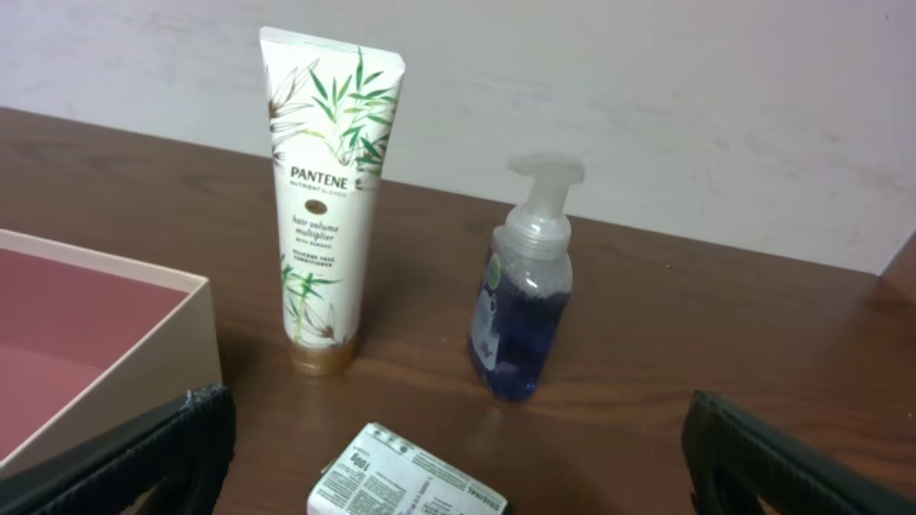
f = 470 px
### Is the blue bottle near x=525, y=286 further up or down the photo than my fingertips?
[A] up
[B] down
A

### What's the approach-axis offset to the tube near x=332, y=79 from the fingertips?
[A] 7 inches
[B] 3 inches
A

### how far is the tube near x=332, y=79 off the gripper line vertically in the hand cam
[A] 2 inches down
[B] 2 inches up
B

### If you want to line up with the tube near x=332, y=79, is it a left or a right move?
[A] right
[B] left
B

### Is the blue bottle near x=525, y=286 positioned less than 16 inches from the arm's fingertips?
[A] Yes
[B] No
A

